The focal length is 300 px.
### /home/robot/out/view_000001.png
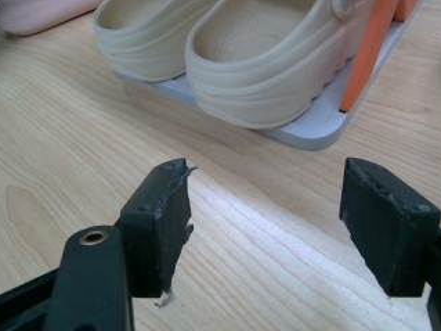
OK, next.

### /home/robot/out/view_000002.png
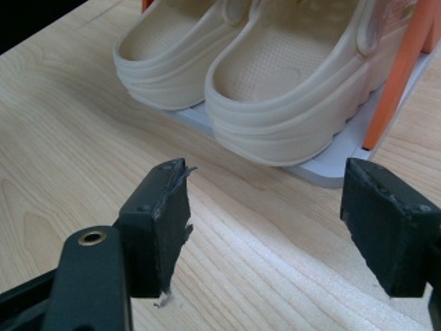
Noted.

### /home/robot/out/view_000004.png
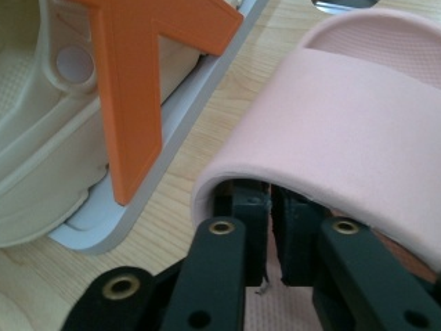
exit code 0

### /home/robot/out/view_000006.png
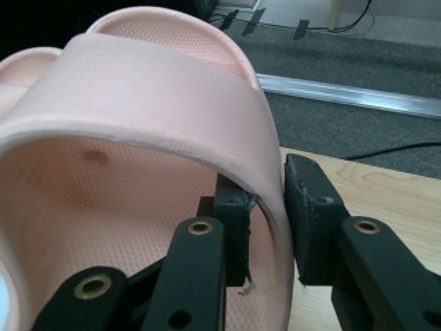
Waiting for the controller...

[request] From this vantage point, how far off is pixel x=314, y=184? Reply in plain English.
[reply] Pixel x=314, y=184 appears at a camera distance of 8.4 cm.
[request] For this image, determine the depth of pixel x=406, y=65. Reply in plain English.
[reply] Pixel x=406, y=65 lies at roughly 119.5 cm from the camera.
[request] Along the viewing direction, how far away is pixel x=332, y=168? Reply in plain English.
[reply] The picture puts pixel x=332, y=168 at a depth of 36.6 cm.
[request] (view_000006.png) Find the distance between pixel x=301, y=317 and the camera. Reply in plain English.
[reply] Pixel x=301, y=317 is at a depth of 28.5 cm.
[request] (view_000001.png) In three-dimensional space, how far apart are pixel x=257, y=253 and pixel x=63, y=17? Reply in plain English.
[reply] Between pixel x=257, y=253 and pixel x=63, y=17, the distance is 39.2 cm.
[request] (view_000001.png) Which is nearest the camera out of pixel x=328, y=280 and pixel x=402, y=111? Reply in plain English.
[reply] Pixel x=328, y=280 and pixel x=402, y=111 differ in depth, and the closer of them is pixel x=328, y=280.
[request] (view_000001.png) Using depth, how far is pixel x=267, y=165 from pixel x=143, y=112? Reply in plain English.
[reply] The straight-line distance between pixel x=267, y=165 and pixel x=143, y=112 is 12.5 cm.
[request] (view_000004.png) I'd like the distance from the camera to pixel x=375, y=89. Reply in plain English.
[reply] Relative to the camera, pixel x=375, y=89 sits at a depth of 8.3 cm.
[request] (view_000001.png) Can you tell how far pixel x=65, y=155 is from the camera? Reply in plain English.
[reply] Along the camera's viewing axis, pixel x=65, y=155 is 25.8 cm out.
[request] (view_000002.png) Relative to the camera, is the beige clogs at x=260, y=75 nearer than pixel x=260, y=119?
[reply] no
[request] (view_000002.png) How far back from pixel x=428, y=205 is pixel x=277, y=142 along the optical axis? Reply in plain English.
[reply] Seen from the camera, pixel x=277, y=142 lies further off than pixel x=428, y=205 by about 10.6 cm.
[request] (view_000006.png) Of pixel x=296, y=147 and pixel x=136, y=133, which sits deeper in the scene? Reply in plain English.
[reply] Ranking pixel x=296, y=147 and pixel x=136, y=133 by depth, the farther comes out as pixel x=296, y=147.
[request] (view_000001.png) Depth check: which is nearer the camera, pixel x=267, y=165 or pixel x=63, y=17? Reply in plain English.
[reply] Out of pixel x=267, y=165 and pixel x=63, y=17, closest to the camera is pixel x=267, y=165.
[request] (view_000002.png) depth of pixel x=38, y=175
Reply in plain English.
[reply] The z-distance from the camera to pixel x=38, y=175 is 27.9 cm.
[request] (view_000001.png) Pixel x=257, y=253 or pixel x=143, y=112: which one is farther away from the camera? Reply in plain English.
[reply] Between pixel x=257, y=253 and pixel x=143, y=112, the object deeper in the scene is pixel x=143, y=112.
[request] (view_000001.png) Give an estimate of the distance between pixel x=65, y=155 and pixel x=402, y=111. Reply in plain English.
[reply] Taking depth into account, pixel x=65, y=155 and pixel x=402, y=111 are 26.3 cm apart.
